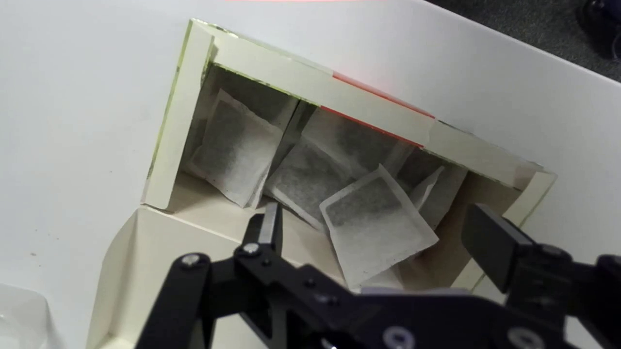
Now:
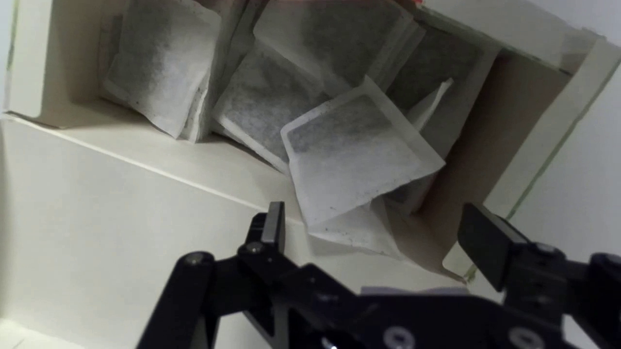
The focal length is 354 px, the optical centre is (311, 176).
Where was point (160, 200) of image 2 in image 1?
hidden
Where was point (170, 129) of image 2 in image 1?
[238, 200]
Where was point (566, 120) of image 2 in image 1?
[519, 217]
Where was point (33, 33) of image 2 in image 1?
[168, 156]
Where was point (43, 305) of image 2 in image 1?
hidden
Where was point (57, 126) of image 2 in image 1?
[173, 211]
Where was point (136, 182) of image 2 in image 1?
[224, 249]
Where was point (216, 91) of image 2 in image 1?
[271, 171]
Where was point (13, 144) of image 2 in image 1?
[144, 223]
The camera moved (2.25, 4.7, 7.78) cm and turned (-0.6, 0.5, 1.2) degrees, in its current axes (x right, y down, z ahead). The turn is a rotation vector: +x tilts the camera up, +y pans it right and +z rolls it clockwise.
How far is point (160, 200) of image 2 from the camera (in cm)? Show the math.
Match in image 1: hidden, so can't triangulate
Estimated depth ≈ 17.3 cm
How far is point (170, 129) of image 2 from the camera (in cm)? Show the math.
Match in image 1: (238, 200)
Lens distortion: small
Corrected for the turn = (238, 200) rotated by (0.6, -0.5, -1.2) degrees = (235, 198)
Disparity in y = 198 - 129 = 69 px
Pixels from centre = 198 - 176 = 22 px
Depth = (focal length · move down - pixels from centre · move ahead) / disparity = (354 · 4.7 - 22 · 7.78) / 69 = (1663.8 - 171.16) / 69 = 1492.64 / 69 = 21.6 cm
